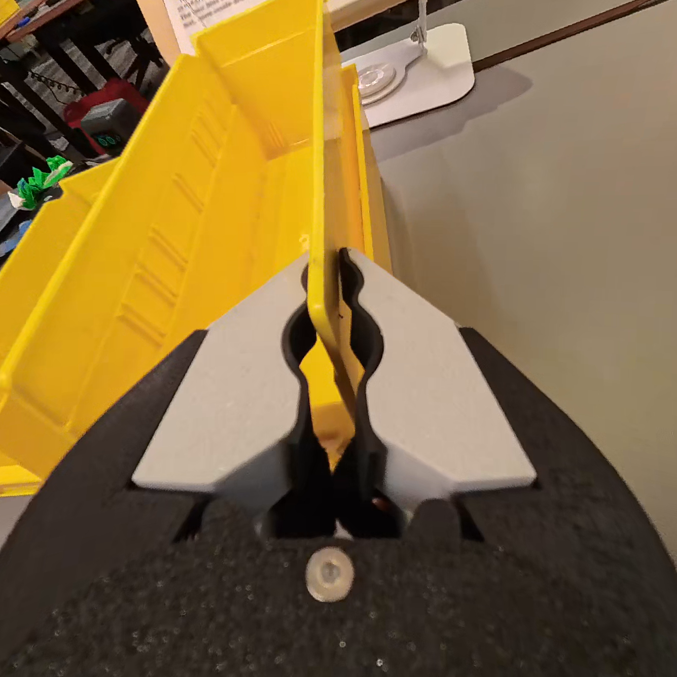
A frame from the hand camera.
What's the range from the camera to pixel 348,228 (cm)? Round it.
Roughly 16 centimeters from the viewpoint.
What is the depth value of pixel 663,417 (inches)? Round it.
Pixel 663,417 sits about 8 inches away.
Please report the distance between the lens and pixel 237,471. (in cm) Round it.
Pixel 237,471 sits about 7 centimeters away.
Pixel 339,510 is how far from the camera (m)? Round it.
Approximately 0.20 meters.
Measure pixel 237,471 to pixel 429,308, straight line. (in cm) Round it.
Estimated: 6 centimeters.
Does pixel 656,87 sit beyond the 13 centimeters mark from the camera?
Yes.
